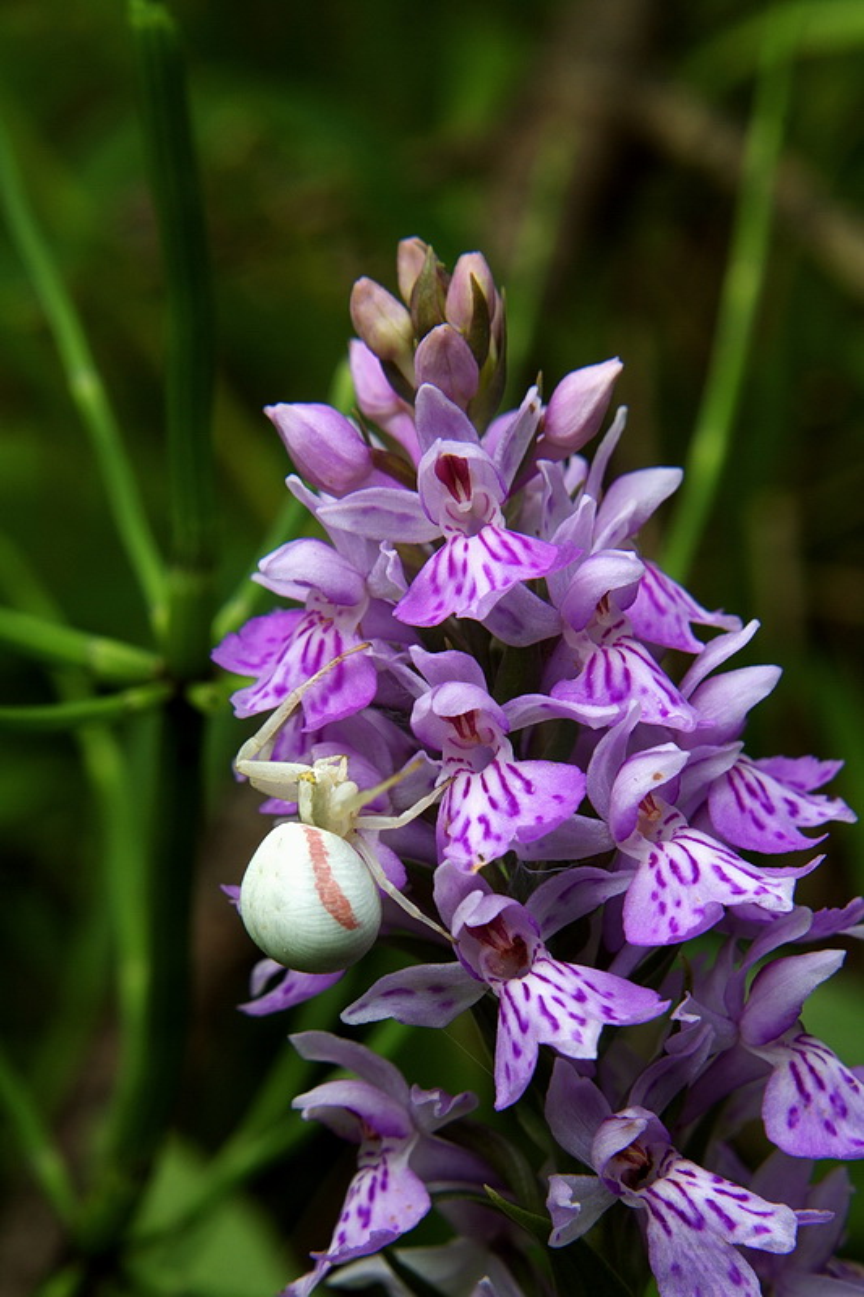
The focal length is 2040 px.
What's the front-to-back distance from the white crab spider at pixel column 318, row 856 to point column 164, row 1028, relative to the camera? Use meters. A rough figure will do. Answer: 0.03
Say the depth of the purple orchid flower at pixel column 514, row 975. Use meters. A rough figure will do. Answer: 0.11
Camera-to-point column 318, row 916 range? Use meters. A rough figure will do. Answer: 0.11
In the actual world, point column 383, row 1106 is how far from the white crab spider at pixel column 318, row 856? Use meters. A rough figure will do. Answer: 0.02
Range to point column 333, row 684? Use meters. A rough figure will do. Answer: 0.11
Can you measure the purple orchid flower at pixel column 514, row 975 to point column 164, row 1028? Use meters. A rough figure will do. Answer: 0.04
